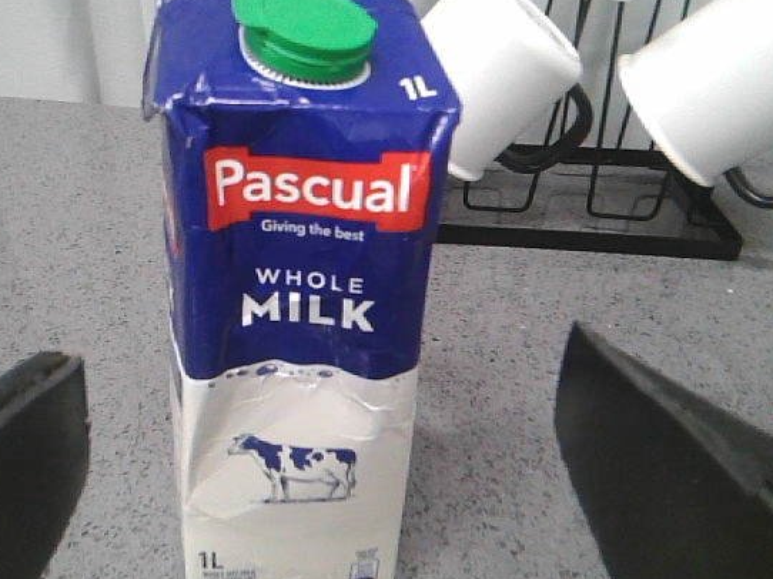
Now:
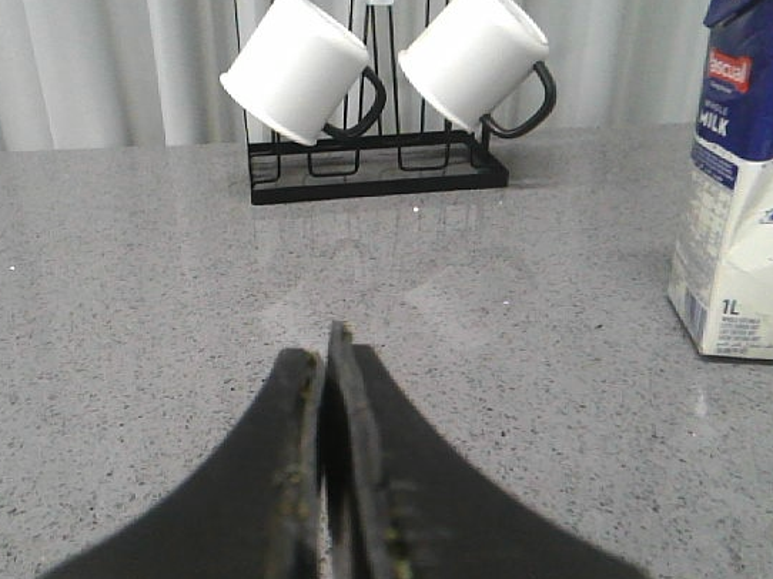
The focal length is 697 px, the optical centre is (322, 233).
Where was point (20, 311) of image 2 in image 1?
hidden
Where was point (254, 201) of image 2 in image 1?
hidden
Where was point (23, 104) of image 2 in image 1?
[123, 52]
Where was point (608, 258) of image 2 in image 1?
out of view
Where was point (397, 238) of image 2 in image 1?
hidden
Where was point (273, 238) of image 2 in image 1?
hidden
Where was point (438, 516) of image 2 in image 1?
on the gripper
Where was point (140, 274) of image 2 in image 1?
hidden
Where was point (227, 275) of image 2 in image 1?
hidden
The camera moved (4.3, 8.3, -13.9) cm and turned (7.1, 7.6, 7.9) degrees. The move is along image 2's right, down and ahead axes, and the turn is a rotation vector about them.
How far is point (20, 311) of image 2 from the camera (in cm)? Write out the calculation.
In image 1: hidden, so can't triangulate
Estimated depth ~ 45.0 cm
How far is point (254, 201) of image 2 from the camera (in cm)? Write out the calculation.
In image 1: hidden, so can't triangulate
Estimated depth ~ 59.6 cm
